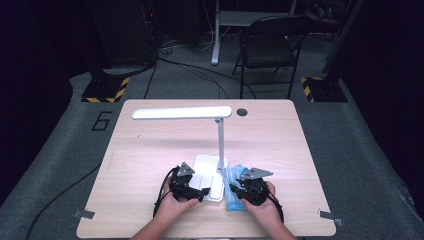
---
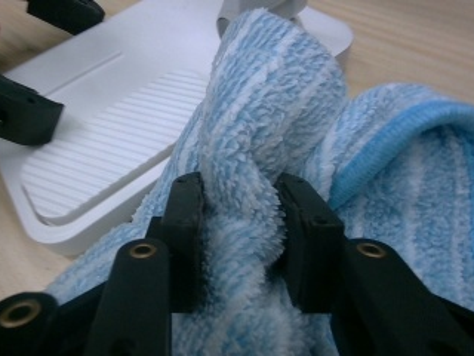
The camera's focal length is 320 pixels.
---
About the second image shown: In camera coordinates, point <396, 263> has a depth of 6.4 centimetres.
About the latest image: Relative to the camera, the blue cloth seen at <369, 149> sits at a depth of 8.9 centimetres.
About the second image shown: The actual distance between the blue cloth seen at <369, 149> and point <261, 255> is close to 4.1 centimetres.
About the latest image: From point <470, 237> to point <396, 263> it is 4.4 centimetres.
